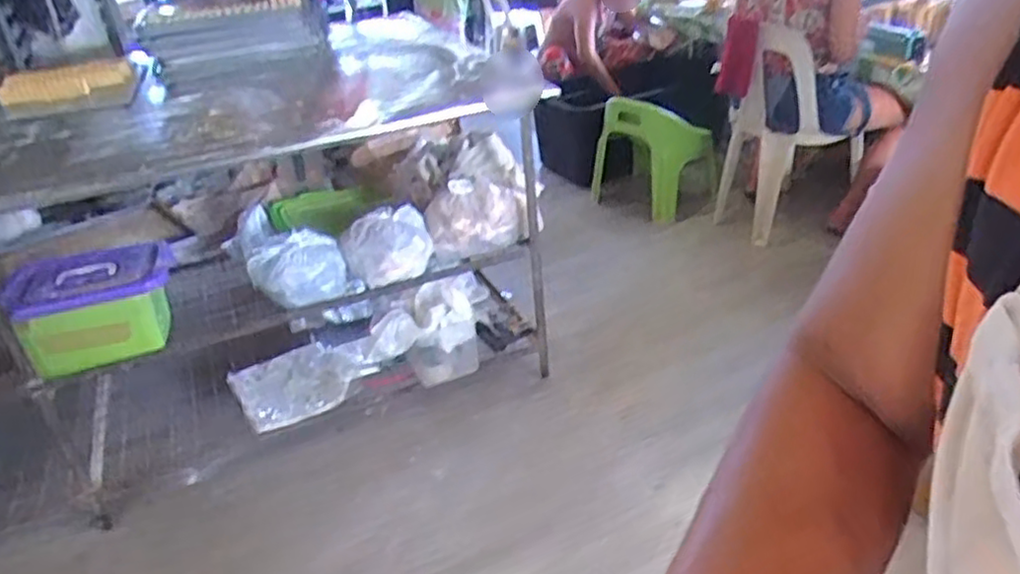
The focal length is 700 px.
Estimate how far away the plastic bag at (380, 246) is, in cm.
174.9
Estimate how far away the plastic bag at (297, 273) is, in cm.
168.7
